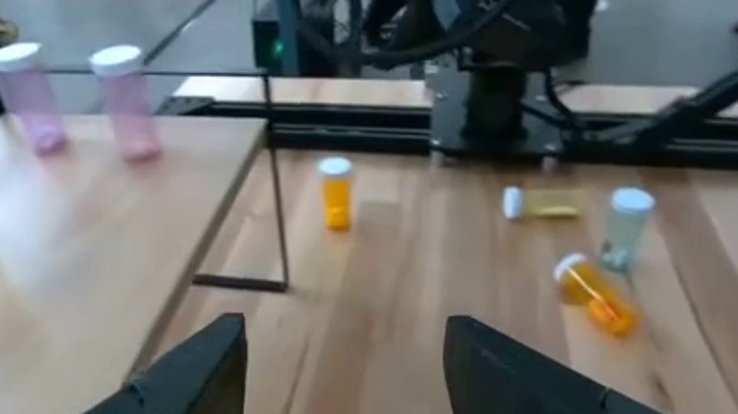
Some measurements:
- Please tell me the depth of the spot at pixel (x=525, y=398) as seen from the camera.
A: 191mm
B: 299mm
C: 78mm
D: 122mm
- C
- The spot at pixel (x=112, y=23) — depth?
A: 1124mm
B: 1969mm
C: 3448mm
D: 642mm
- C
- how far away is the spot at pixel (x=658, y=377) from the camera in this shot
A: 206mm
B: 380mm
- B
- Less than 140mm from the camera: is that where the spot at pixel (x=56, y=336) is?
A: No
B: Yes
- A
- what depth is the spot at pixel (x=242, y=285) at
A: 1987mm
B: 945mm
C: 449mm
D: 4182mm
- C
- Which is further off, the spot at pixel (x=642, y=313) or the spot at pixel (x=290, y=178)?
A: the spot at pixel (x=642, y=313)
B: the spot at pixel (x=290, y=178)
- B
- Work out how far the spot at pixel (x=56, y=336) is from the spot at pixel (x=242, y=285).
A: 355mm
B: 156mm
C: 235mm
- C
